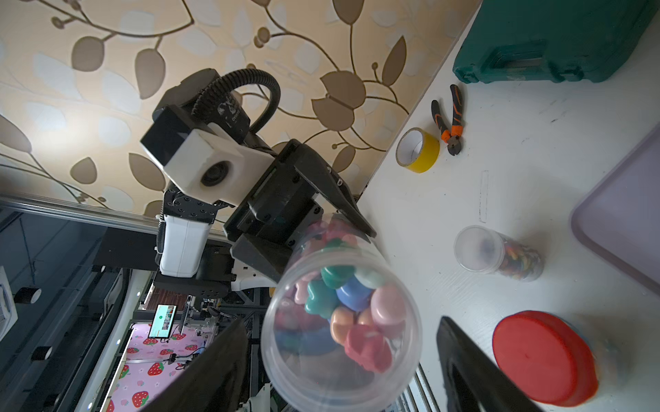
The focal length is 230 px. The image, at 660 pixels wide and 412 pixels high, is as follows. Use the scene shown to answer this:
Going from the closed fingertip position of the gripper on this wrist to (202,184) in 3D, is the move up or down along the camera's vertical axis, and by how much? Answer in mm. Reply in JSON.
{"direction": "up", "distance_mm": 59}

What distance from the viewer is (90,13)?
1.490 feet

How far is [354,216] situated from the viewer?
168 millimetres

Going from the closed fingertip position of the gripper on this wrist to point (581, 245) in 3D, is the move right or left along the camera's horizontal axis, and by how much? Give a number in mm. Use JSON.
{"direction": "right", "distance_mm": 300}

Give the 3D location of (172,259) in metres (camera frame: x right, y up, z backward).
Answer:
(-0.266, -0.088, -0.376)

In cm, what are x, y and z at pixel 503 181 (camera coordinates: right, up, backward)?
(28.1, 3.2, -38.8)

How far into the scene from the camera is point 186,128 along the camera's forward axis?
11.6 cm

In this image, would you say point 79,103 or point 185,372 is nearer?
point 185,372

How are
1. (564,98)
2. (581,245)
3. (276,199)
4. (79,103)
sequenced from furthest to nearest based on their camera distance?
1. (79,103)
2. (564,98)
3. (581,245)
4. (276,199)

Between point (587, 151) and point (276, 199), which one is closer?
point (276, 199)

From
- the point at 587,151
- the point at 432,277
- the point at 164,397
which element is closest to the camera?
the point at 164,397

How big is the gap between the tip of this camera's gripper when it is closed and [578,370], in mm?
227

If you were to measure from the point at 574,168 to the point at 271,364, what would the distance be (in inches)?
16.74

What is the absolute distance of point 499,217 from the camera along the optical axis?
1.246 feet

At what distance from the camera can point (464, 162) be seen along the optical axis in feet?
1.50

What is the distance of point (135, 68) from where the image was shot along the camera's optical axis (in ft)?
1.70

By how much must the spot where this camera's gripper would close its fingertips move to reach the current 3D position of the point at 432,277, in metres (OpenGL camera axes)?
(0.193, -0.091, -0.367)

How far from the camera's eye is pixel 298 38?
54.6 centimetres

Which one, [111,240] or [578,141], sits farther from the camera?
[111,240]

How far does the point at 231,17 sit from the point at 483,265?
25.23 inches

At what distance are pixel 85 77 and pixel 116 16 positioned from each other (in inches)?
5.91

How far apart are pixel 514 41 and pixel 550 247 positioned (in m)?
0.30

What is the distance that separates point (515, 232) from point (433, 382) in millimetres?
281

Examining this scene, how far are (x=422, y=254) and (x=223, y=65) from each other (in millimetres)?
612

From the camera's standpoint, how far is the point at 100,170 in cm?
62.4

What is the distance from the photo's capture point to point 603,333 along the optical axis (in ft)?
0.85

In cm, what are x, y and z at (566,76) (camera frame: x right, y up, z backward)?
(32.4, 16.4, -32.3)
